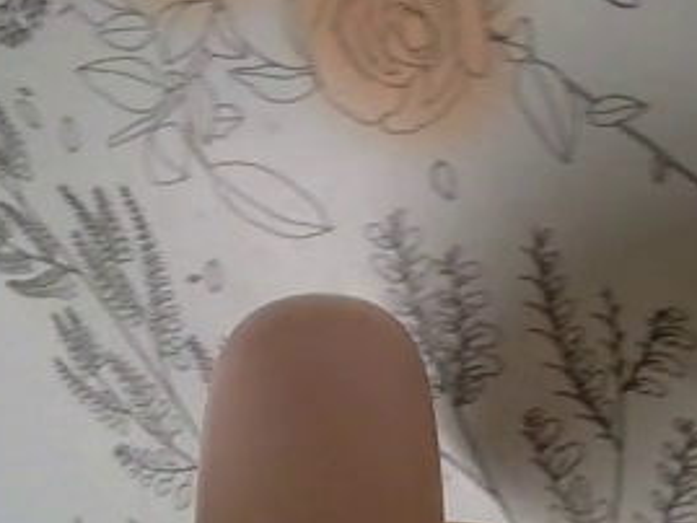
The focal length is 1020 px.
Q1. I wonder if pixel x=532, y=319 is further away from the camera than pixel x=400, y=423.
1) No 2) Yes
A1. 2

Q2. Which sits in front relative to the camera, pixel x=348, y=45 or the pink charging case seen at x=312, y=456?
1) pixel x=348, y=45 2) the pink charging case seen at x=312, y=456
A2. 2

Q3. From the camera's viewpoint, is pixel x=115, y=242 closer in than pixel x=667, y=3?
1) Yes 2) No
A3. 2

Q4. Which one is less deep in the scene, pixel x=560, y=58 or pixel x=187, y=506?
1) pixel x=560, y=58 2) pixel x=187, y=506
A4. 1

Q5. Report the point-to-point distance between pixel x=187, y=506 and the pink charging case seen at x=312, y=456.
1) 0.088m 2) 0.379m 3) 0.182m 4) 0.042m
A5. 1

